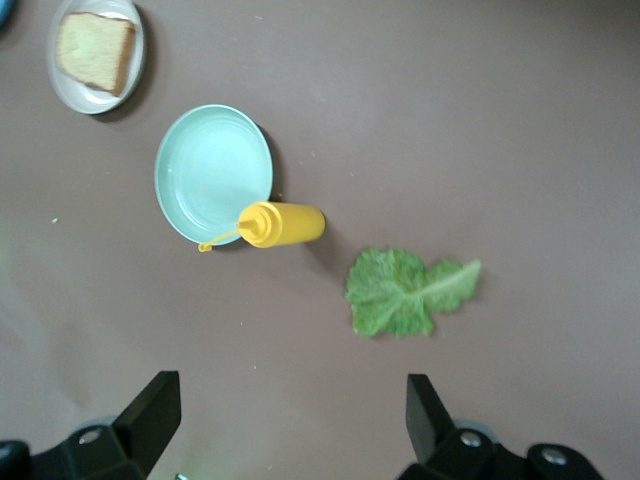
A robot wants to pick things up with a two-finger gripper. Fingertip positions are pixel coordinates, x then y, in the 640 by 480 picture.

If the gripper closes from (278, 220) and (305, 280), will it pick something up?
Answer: No

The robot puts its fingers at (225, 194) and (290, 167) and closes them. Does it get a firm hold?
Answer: No

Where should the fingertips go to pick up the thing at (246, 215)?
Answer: [[265, 191], [267, 257]]

